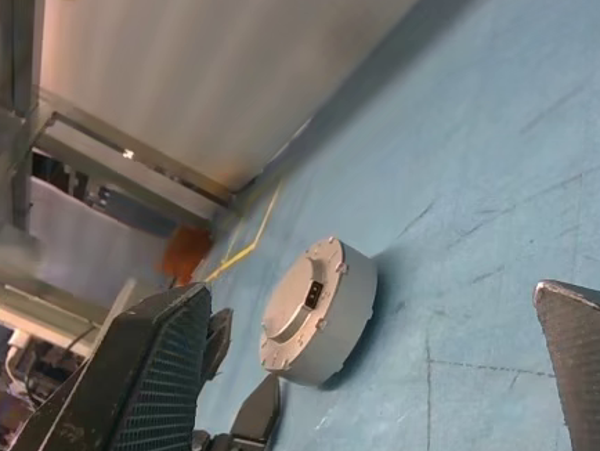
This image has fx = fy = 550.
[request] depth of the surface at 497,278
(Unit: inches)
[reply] 11
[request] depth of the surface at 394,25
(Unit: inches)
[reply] 27
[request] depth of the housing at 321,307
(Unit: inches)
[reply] 14
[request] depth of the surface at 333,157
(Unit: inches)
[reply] 27
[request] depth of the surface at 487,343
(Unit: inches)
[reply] 10
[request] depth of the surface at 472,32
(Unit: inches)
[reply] 18
